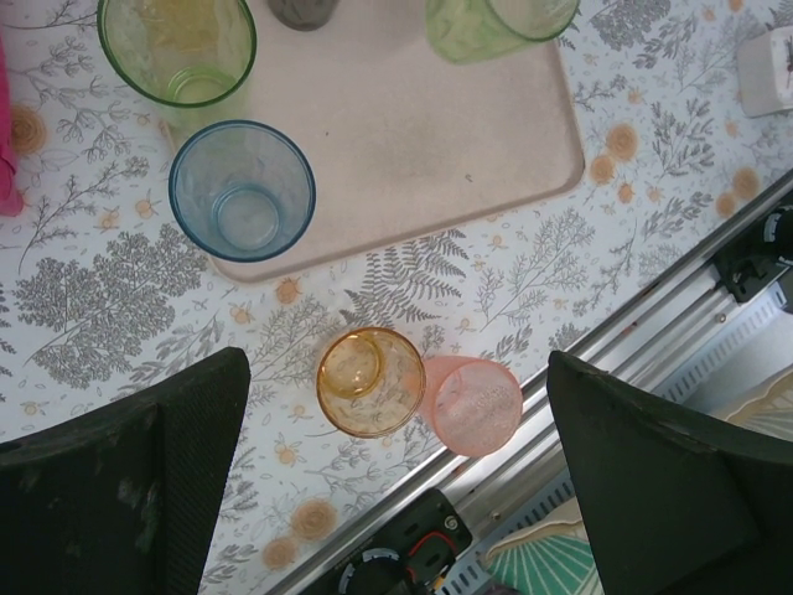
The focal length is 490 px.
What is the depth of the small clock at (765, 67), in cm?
52.1
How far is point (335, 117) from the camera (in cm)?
43.5
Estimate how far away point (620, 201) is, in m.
0.52
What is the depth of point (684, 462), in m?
0.08
